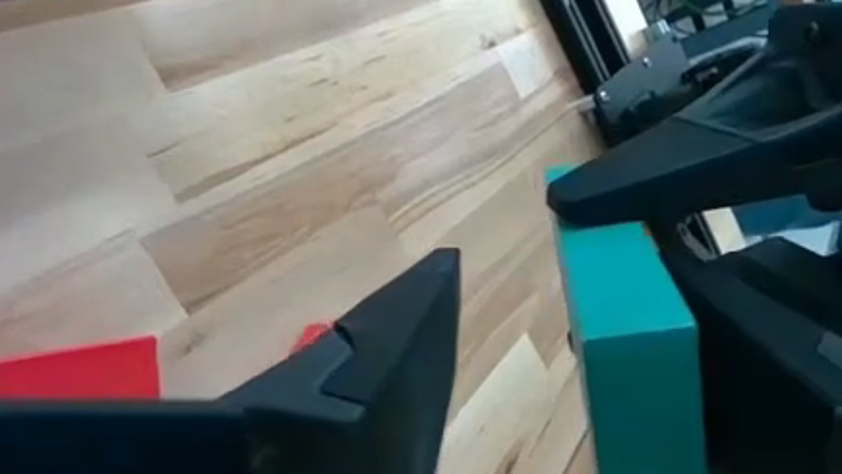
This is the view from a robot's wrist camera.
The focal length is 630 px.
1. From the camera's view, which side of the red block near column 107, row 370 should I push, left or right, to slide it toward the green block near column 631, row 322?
left
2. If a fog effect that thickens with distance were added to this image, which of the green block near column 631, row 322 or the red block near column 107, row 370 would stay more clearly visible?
the green block
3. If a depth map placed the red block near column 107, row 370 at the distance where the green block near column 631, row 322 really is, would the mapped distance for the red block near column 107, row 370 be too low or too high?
too low
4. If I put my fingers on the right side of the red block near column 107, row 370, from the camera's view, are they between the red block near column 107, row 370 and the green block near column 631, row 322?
yes
